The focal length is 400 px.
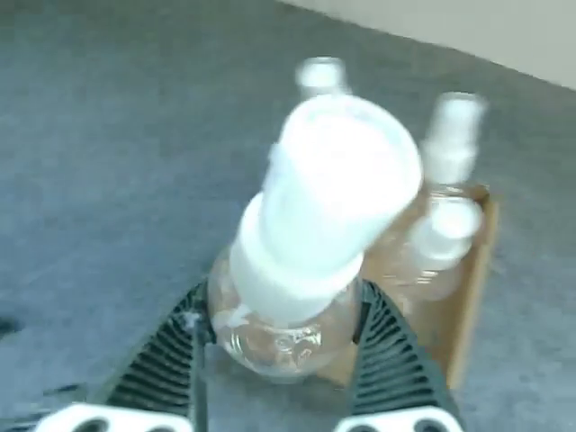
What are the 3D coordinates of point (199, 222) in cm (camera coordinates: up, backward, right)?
(-0.5, -32.4, -7.9)

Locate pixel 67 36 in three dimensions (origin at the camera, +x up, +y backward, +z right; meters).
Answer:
(0.187, -0.422, -0.240)

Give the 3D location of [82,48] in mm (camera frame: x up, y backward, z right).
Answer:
(172, -414, -220)

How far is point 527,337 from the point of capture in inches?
11.07

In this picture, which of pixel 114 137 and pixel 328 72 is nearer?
pixel 328 72

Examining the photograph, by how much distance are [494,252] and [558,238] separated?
0.172 feet

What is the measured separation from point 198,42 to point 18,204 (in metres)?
0.226

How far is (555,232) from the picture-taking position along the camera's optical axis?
316 millimetres

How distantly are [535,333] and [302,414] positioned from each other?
0.555 feet

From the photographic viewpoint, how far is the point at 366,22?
0.421m

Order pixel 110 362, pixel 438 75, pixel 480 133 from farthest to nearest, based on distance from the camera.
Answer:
pixel 438 75 > pixel 480 133 > pixel 110 362

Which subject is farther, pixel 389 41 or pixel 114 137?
pixel 389 41

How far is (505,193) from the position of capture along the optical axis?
0.333m

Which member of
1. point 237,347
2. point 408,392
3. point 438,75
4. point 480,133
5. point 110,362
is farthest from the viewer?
point 438,75

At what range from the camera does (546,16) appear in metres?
0.345

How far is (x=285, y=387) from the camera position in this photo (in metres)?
0.269

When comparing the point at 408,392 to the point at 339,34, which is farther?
the point at 339,34

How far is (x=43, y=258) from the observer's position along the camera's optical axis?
0.312 metres

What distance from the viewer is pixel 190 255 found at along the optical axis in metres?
0.312

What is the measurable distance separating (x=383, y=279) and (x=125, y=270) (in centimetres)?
19.4

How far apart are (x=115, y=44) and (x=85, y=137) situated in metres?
0.117

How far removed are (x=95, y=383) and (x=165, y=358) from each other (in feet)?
0.742

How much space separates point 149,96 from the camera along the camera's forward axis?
0.384 meters
